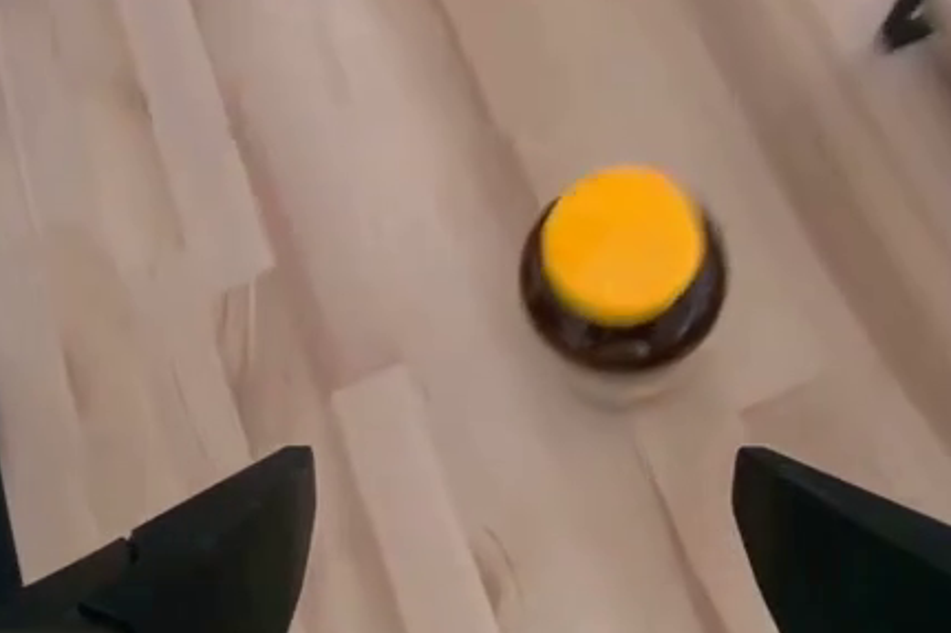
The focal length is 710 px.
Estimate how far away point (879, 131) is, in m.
0.336
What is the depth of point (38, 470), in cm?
39.8
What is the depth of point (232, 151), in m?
0.410
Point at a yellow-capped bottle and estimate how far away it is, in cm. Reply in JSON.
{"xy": [625, 248], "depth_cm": 21.3}
